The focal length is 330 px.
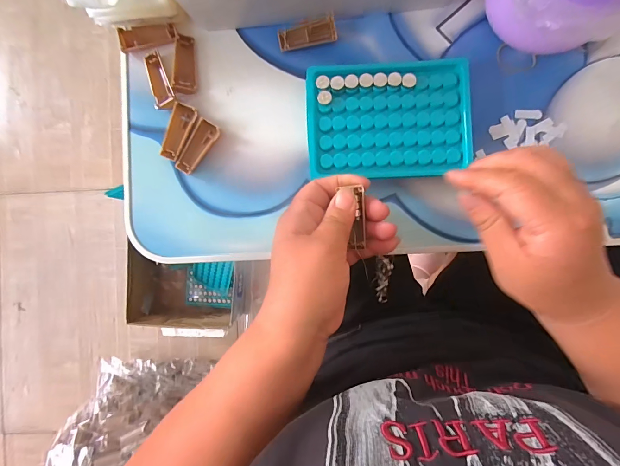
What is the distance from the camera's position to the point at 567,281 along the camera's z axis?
203 millimetres

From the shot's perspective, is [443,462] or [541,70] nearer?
[443,462]

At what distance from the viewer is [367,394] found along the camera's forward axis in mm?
221

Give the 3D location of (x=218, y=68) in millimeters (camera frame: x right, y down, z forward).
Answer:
(-83, -149, 302)

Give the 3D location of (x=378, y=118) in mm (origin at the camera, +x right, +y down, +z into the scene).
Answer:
(57, -95, 277)

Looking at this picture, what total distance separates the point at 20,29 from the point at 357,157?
108.9cm

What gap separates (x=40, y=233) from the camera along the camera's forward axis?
2.850 feet

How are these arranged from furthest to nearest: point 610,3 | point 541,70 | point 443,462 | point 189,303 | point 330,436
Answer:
point 189,303 > point 541,70 > point 610,3 > point 330,436 > point 443,462

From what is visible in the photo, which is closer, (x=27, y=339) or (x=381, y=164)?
(x=381, y=164)

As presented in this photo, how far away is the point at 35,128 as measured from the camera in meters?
0.855

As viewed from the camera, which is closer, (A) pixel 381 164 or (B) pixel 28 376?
(A) pixel 381 164

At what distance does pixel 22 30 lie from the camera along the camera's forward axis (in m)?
0.863

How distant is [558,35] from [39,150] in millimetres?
1072

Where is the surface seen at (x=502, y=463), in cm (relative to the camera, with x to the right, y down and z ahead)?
(9.4, 11.3, 16.2)

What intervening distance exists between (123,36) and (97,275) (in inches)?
28.39

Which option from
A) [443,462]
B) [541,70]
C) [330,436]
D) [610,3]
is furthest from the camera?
[541,70]

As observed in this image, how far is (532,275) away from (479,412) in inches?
3.56

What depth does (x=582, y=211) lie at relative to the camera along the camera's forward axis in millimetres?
192

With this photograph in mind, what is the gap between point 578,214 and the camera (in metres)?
0.190

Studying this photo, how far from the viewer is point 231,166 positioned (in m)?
0.295

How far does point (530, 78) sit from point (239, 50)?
0.260 metres

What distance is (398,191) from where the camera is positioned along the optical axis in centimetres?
29.0

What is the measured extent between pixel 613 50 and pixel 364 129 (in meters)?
0.233
